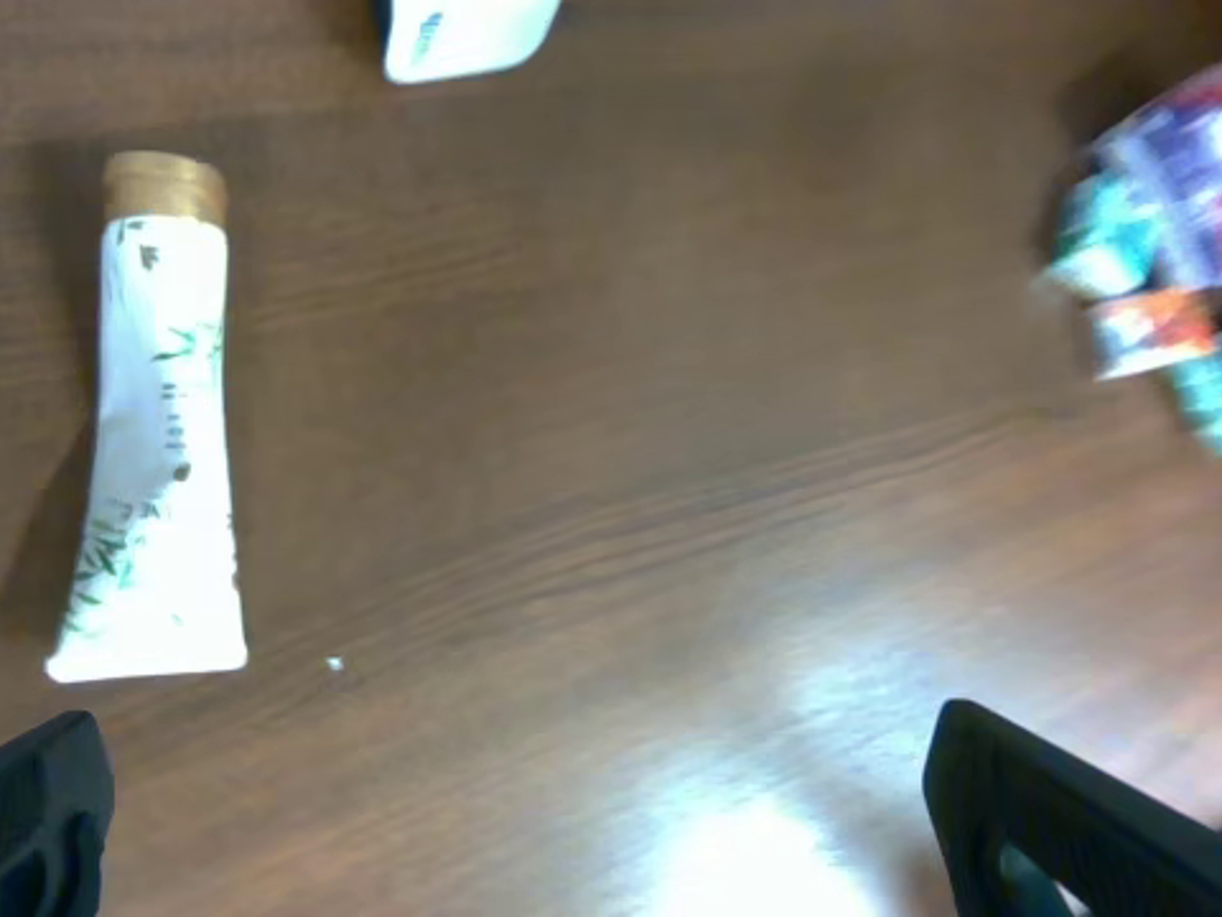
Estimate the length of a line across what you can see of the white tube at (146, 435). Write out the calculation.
Physical size ≈ 20.9 cm
Endpoints: (146, 154), (146, 673)
Size in pixels = 673 - 154 = 519 px
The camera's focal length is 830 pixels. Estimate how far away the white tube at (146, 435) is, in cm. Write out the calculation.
Depth = focal length · physical size / size in pixels = 830 · 20.9 / 519 = 33.4 cm
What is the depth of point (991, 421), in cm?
55.7
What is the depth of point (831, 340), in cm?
51.3
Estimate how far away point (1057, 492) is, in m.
0.57
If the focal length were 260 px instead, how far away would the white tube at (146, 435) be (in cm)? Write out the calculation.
Depth = focal length · physical size / size in pixels = 260 · 20.9 / 519 = 10.5 cm
